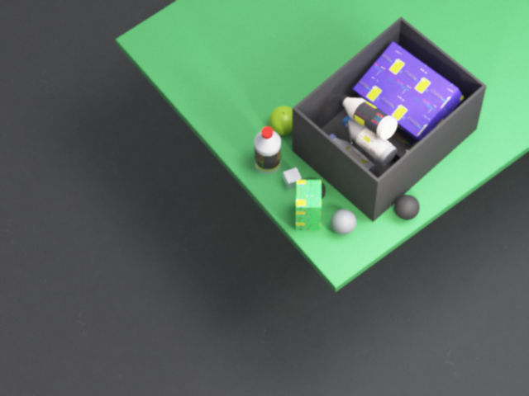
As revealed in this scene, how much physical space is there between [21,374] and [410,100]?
4.700 feet

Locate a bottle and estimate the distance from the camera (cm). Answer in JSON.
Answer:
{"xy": [267, 151], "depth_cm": 379.2}

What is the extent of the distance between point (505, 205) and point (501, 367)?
1.760 feet

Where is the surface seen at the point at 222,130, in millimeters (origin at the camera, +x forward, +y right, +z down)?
(3959, -112, -181)

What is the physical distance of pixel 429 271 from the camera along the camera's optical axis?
4.46 meters

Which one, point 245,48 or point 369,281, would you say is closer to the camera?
point 245,48

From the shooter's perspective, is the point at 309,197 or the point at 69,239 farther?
the point at 69,239

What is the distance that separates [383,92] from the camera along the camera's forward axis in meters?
3.83

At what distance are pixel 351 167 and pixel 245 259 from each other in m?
0.88

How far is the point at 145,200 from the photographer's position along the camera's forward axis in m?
4.59

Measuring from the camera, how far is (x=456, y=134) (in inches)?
151.58

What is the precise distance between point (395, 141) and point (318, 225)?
0.31 m

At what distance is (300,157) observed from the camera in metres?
3.91

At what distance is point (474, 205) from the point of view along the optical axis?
456.4cm

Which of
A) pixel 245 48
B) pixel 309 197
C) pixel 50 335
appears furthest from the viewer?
pixel 50 335

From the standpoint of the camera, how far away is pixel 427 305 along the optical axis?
440.8 centimetres

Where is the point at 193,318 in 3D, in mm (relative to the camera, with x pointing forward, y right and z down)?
(4398, -213, 359)

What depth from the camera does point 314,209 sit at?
371.2 cm
